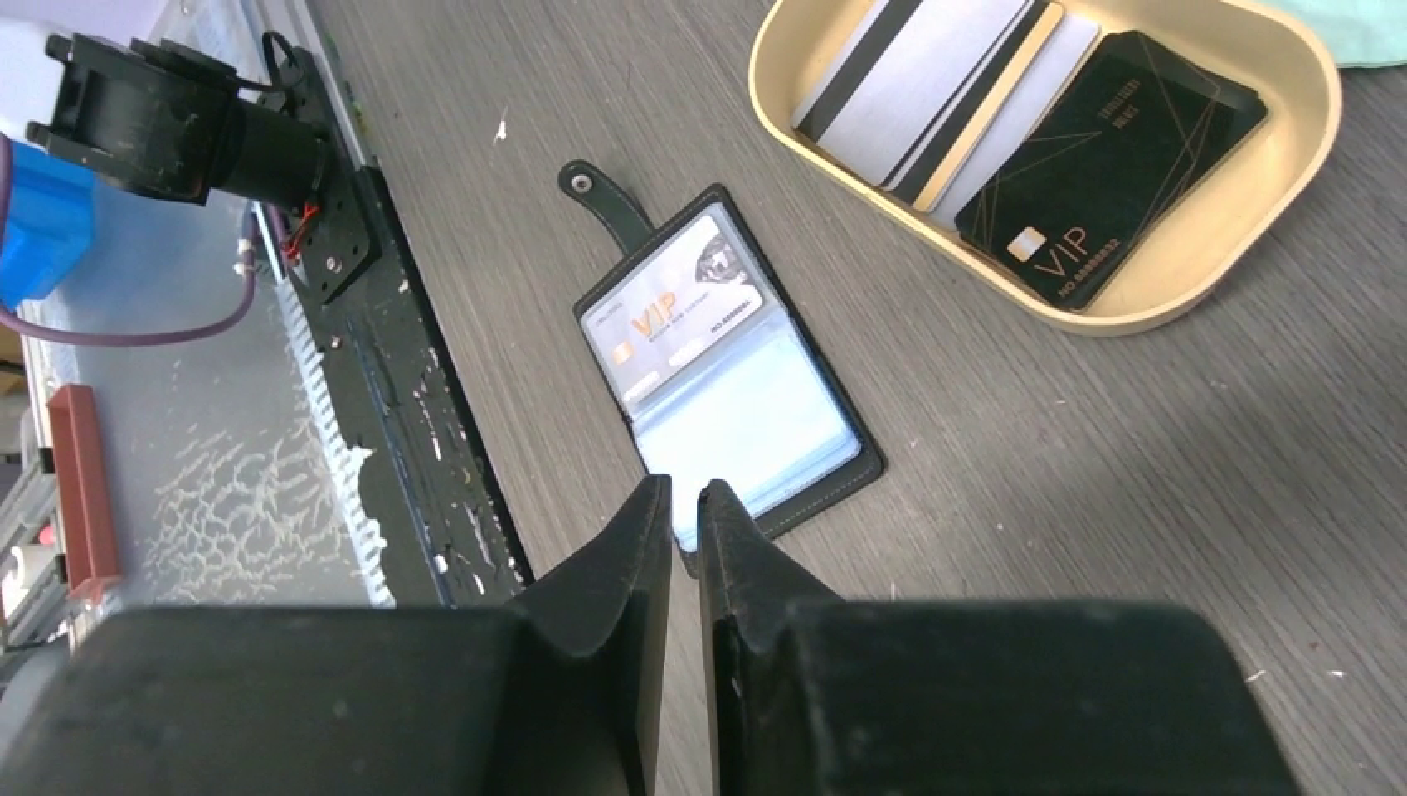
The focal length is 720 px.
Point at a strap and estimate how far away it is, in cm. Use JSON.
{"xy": [583, 183], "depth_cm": 36.4}
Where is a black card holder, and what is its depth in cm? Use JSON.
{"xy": [842, 481], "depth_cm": 29.8}
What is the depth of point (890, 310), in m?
0.296
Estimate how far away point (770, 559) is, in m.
0.097
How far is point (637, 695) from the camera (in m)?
0.086
